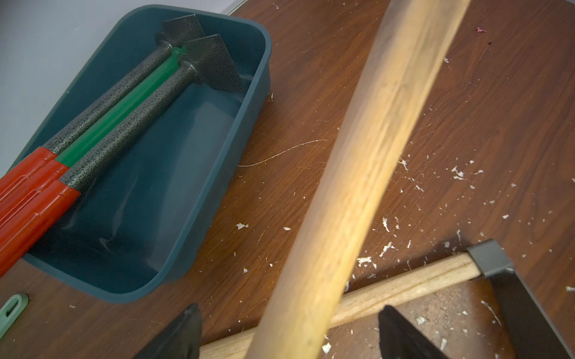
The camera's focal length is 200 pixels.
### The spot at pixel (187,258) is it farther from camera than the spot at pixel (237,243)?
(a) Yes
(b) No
(b) No

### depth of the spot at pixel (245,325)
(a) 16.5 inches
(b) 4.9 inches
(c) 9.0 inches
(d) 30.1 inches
(c) 9.0 inches

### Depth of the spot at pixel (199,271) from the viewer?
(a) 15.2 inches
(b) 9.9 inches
(b) 9.9 inches

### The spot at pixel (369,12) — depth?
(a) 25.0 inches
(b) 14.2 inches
(b) 14.2 inches

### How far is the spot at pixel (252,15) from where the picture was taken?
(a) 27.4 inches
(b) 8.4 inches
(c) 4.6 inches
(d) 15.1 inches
(d) 15.1 inches

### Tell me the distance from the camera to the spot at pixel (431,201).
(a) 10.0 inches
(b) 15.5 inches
(a) 10.0 inches

